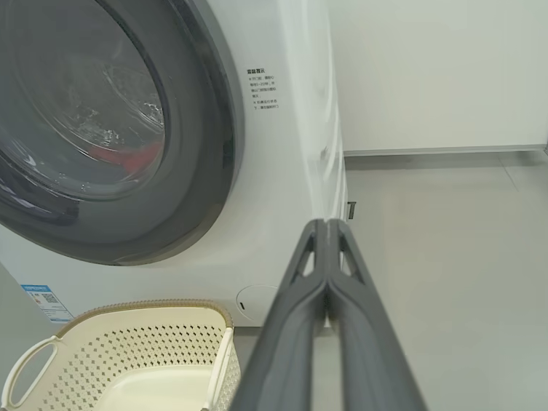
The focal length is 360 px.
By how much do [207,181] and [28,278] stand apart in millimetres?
452

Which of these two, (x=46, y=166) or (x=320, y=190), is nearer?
(x=320, y=190)

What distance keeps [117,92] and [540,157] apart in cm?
106.9

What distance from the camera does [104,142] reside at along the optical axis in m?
0.536

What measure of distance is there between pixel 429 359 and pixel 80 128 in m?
0.618

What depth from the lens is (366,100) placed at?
0.920m

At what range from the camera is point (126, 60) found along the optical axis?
17.29 inches

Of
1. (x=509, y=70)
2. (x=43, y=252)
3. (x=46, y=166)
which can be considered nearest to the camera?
(x=46, y=166)

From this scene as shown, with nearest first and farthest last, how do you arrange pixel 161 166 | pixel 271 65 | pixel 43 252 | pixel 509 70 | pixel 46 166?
pixel 271 65 → pixel 161 166 → pixel 46 166 → pixel 43 252 → pixel 509 70

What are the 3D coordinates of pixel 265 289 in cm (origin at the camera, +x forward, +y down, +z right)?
(56.1, 12.8, -1.2)

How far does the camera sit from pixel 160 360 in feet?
1.999

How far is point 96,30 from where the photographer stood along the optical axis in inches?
16.92

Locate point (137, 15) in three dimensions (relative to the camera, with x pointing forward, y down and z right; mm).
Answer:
(349, -182, -130)

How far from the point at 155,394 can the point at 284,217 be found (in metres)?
0.358

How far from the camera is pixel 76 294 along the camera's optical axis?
662 millimetres

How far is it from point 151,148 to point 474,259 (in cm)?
62.8

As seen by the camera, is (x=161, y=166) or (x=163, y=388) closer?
(x=161, y=166)

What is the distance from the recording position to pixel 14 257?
63.3 cm

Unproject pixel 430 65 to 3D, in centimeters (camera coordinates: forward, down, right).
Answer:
(82.9, -34.3, 38.0)

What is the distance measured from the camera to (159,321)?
57.6 centimetres

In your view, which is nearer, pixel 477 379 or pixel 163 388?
pixel 477 379

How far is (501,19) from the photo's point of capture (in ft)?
2.410

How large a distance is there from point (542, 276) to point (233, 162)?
2.012ft
